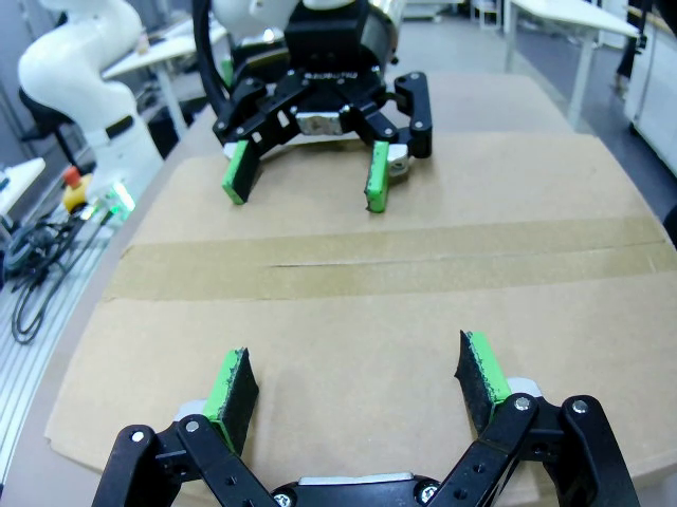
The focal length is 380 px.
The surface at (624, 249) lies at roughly 7.1 inches from the camera.
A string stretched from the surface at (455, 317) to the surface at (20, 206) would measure 126.6 inches.
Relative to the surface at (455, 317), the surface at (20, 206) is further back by 79.7 inches.
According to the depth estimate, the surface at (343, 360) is 6.5 inches from the camera.
